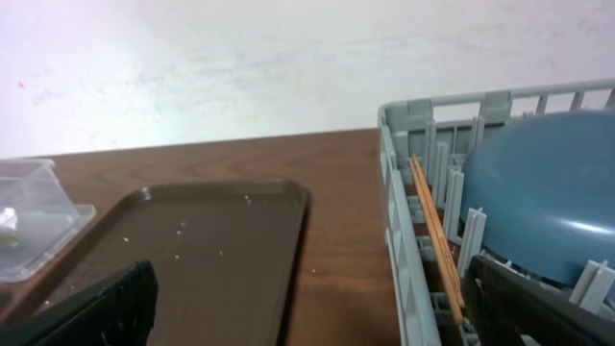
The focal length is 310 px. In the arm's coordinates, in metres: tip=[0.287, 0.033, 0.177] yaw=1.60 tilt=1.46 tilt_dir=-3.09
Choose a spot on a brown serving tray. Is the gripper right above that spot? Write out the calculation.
Brown serving tray: at (214, 232)
Spot straight below the gripper: below the image
Gap right in the image ~ -0.153 m
Gap up in the image ~ 0.241 m
Image right, in the arm's axes = (cos(yaw), sin(yaw)) = (cos(1.60), sin(1.60)) = (-0.029, 1.000)
Image up, in the arm's axes = (-sin(yaw), cos(yaw)) = (-1.000, -0.029)
Move = gap right * image right + gap up * image up = -0.153 * (-0.029, 1.000) + 0.241 * (-1.000, -0.029) = (-0.237, -0.160) m
New position = tip + move = (0.287, 0.033) + (-0.237, -0.160) = (0.050, -0.127) m
Distance to move = sqrt((-0.237)**2 + (-0.160)**2) = 0.286 m
Lined up (within 0.02 m)? 0.286 >= 0.02, so no
